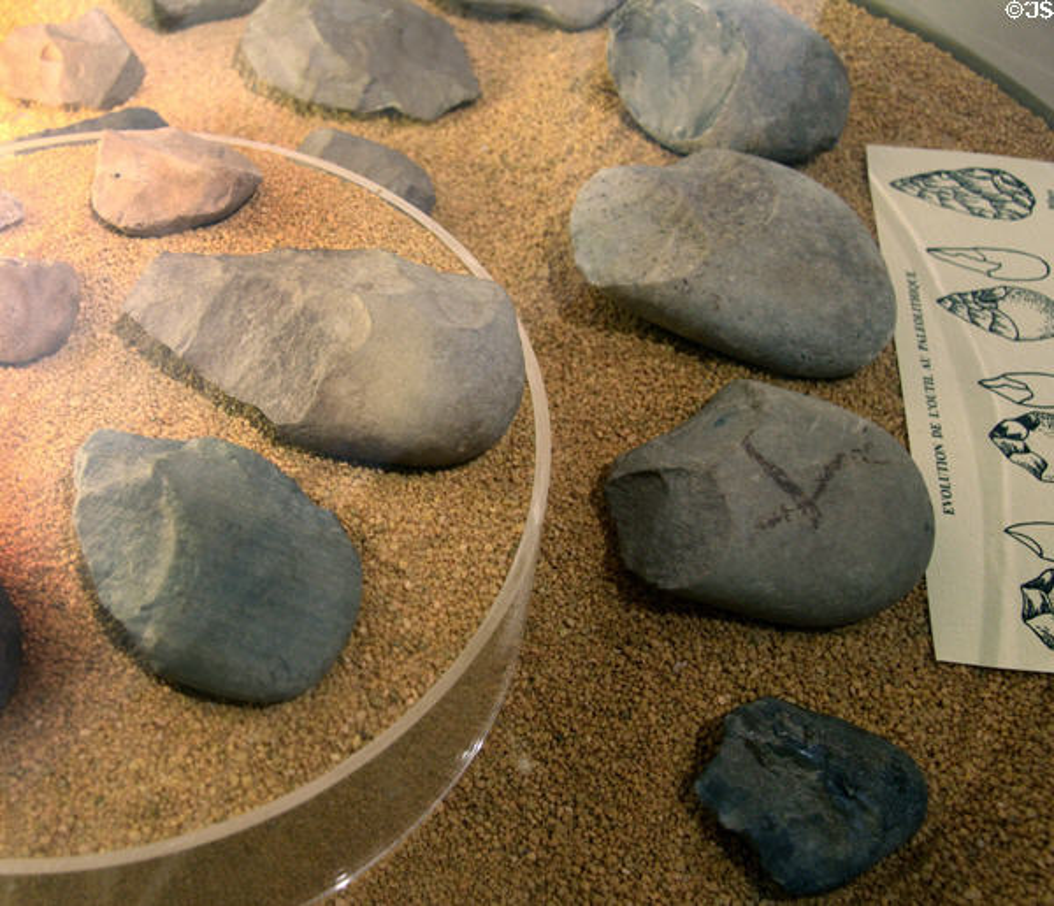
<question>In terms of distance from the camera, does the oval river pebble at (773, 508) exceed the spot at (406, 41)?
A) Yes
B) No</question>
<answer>B</answer>
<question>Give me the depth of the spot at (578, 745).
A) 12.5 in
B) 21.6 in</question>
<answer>B</answer>
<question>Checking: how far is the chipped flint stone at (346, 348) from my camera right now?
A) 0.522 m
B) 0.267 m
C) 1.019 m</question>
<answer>A</answer>
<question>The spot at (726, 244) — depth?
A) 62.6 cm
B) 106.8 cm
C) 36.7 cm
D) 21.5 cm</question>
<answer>A</answer>
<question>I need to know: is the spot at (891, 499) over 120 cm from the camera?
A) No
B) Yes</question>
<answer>A</answer>
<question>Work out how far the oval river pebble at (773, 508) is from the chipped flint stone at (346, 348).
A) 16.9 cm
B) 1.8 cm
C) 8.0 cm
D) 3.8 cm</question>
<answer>A</answer>
